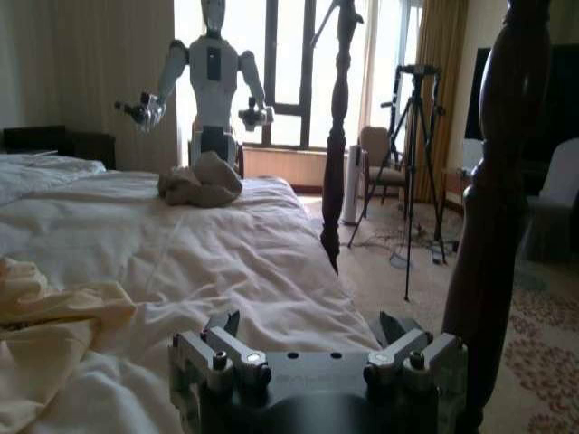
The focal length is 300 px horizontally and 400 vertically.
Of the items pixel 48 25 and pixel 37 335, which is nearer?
pixel 37 335

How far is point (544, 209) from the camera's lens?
287.9cm

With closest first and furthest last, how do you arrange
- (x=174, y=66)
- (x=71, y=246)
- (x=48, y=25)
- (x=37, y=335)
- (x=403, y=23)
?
1. (x=37, y=335)
2. (x=71, y=246)
3. (x=174, y=66)
4. (x=48, y=25)
5. (x=403, y=23)

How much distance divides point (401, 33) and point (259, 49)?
2.160 m

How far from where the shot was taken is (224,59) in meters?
1.741

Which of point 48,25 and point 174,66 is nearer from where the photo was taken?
point 174,66

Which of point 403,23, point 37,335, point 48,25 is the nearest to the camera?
point 37,335

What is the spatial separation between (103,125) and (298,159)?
2521 millimetres

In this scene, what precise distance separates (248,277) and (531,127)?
0.528 m

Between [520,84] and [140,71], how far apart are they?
3.529m

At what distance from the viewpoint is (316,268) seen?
0.705 meters

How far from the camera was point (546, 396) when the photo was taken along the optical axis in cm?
131.4

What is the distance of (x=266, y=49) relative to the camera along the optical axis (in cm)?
440.2

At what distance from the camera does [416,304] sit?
1926mm

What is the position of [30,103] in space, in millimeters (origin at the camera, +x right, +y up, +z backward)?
(-2349, 802, -2625)

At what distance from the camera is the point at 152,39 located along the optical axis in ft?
10.244

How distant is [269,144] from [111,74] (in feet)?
7.319

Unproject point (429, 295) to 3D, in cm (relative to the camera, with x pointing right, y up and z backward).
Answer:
(95.8, -38.0, -204.4)

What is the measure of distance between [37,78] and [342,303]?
345.3 centimetres

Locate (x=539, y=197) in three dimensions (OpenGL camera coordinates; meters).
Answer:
(2.651, 0.201, -3.118)

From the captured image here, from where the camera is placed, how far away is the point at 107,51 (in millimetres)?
3059

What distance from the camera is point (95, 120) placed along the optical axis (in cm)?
311.2
